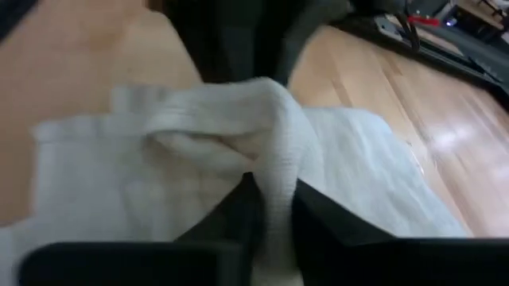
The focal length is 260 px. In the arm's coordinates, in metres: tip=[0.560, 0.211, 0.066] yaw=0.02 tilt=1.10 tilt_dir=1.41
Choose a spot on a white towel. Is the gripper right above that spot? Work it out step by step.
White towel: pixel (273, 151)
Spot straight below the gripper: (278, 186)
Error right in the image ≈ -0.011 m
Error up in the image ≈ -0.001 m
Image right, in the arm's axes = (cos(yaw), sin(yaw)) = (cos(0.02), sin(0.02)) = (1.000, 0.020)
Image up, in the arm's axes = (-sin(yaw), cos(yaw)) = (-0.020, 1.000)
Move = error right × image right + error up × image up = -0.011 × (1.000, 0.020) + (-0.001) × (-0.020, 1.000) = (-0.011, -0.001) m
Goal = tip + move = (0.560, 0.211) + (-0.011, -0.001) = (0.549, 0.210) m
Distance to move = √((-0.011)² + (-0.001)²) = 0.011 m
Lined up (within 0.02 m)? 0.011 < 0.02, so yes
